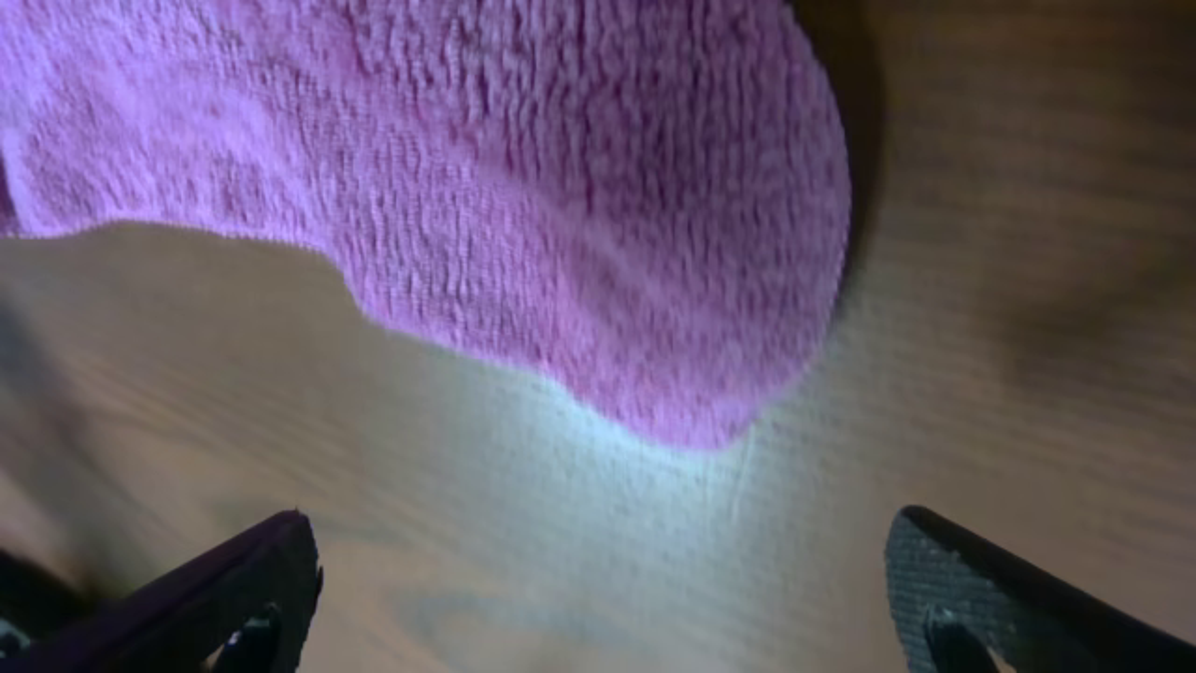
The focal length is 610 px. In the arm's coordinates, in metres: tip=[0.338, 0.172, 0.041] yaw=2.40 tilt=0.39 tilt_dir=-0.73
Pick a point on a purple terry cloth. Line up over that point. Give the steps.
Purple terry cloth: pixel (554, 165)
Spot straight below the gripper: (668, 421)
Offset right in the picture ~ -0.022 m
Offset up in the picture ~ 0.053 m
Picture right, in the arm's axes = (cos(yaw), sin(yaw)) = (cos(2.40), sin(2.40)) = (-0.737, 0.675)
Picture up, in the arm's axes = (-sin(yaw), cos(yaw)) = (-0.675, -0.737)
Move = offset right * picture right + offset up * picture up = -0.022 * (-0.737, 0.675) + 0.053 * (-0.675, -0.737) = (-0.020, -0.054) m
Goal = tip + move = (0.338, 0.172) + (-0.020, -0.054) = (0.318, 0.118) m
Distance to move = sqrt((-0.020)**2 + (-0.054)**2) = 0.058 m
Lined up to begin with (within 0.02 m)? 0.058 >= 0.02, so no
